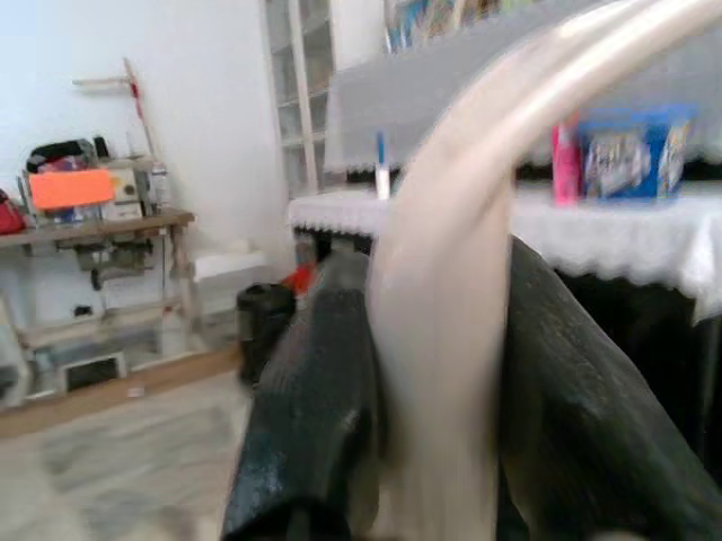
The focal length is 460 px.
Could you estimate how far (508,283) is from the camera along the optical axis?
66 mm

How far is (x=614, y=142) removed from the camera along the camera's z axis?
856mm

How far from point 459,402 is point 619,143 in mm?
953

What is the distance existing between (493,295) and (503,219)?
11 millimetres

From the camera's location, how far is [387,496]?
75 mm

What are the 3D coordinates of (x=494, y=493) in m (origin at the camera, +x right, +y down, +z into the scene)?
(0.023, 0.039, 0.078)

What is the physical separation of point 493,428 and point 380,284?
0.094 ft

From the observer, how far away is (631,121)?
827 mm

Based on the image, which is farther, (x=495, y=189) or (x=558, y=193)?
(x=558, y=193)

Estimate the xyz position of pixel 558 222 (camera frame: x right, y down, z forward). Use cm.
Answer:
(39.8, -9.0, 90.0)

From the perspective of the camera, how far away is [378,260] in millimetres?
64

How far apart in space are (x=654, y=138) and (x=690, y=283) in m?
0.274

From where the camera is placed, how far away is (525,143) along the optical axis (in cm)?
5.9

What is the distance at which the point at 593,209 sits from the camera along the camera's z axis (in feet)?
2.928

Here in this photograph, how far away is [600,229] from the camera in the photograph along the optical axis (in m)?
0.841

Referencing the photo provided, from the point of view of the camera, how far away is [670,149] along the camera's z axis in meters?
0.833

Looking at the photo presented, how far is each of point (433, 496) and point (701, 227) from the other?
2.819 ft

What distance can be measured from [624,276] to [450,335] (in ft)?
2.924

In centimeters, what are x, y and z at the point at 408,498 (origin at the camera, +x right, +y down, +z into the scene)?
(0.8, 3.7, 7.3)
